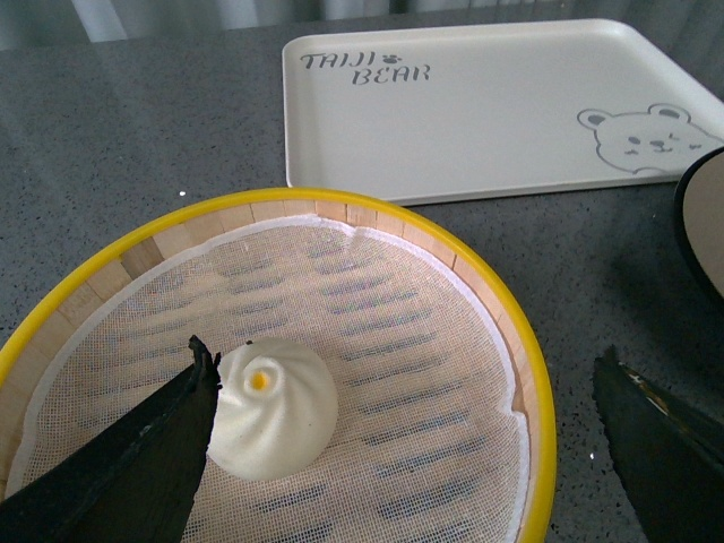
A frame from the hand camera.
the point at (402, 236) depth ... 9.1 inches.
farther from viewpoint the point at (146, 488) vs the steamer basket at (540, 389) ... The steamer basket at (540, 389).
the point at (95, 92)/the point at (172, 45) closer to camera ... The point at (95, 92).
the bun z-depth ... 6.5 inches.
